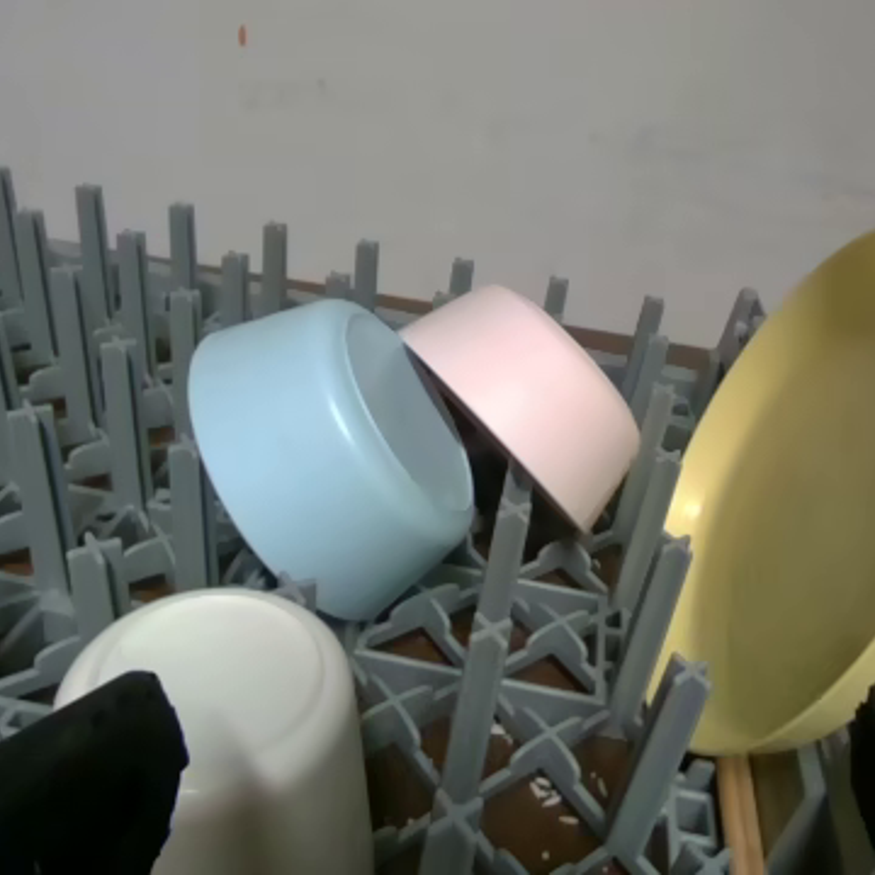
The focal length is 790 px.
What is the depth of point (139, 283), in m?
0.409
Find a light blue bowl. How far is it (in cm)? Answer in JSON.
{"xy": [334, 458], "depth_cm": 24.1}
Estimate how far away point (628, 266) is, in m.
0.595
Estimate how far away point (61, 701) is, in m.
0.151
